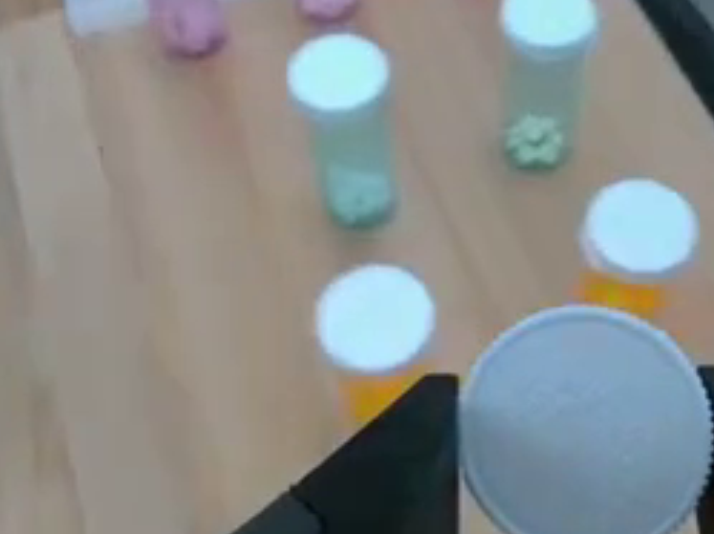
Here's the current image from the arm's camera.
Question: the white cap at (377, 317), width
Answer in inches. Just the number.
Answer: 1.0

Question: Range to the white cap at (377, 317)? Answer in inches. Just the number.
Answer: 8.3

